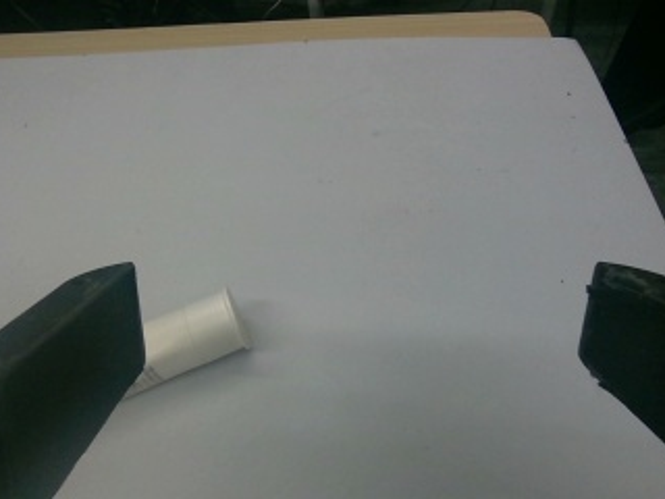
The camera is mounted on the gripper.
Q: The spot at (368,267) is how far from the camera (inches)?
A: about 8.3 in
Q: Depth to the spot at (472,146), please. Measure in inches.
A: about 10.3 in
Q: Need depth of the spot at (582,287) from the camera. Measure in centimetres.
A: about 19.6 cm
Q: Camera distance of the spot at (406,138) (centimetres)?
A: about 27.1 cm
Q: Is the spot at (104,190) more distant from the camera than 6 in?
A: yes
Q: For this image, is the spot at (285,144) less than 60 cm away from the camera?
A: yes
